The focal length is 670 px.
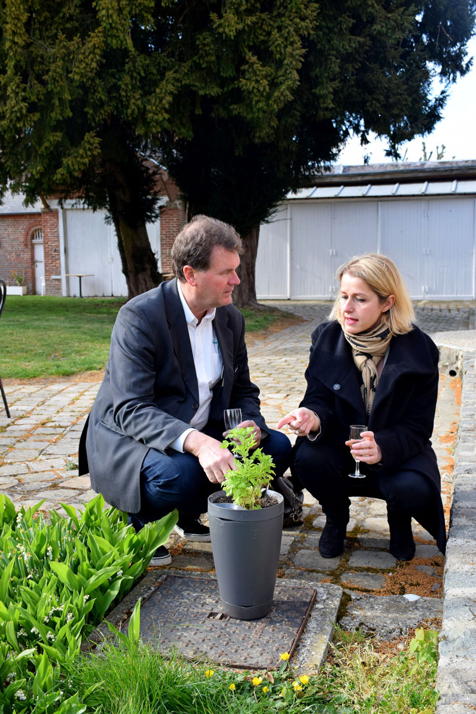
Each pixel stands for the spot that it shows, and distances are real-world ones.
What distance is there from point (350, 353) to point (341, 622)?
1.20 m

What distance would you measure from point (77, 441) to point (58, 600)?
310 cm

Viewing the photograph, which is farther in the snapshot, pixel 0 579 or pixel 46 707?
pixel 0 579

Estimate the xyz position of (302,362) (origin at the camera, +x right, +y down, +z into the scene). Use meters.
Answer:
(0.89, 0.07, 9.30)

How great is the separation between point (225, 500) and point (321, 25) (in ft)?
36.9

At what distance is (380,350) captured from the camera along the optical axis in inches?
121

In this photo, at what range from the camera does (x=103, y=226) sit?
76.5ft

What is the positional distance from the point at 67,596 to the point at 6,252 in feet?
83.5

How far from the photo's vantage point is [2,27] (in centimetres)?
1115

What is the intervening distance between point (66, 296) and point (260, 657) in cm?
2258

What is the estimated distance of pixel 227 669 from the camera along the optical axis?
6.97ft

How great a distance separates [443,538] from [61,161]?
34.8ft

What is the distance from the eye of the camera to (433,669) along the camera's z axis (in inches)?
80.5

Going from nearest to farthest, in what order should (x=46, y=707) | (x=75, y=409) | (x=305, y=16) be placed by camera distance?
(x=46, y=707) < (x=75, y=409) < (x=305, y=16)

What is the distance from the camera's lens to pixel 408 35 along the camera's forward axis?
1352 cm

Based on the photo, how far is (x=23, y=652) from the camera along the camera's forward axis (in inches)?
78.3

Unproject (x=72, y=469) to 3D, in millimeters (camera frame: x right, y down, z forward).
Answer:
(-1132, 769, 4613)

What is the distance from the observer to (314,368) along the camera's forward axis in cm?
320

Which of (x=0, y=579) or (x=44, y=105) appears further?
(x=44, y=105)

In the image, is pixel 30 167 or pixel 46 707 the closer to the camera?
pixel 46 707

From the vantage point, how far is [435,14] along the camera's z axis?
1355 cm

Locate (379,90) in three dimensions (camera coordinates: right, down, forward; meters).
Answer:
(2.71, -5.09, 12.86)

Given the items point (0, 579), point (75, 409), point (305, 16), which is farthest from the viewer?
point (305, 16)
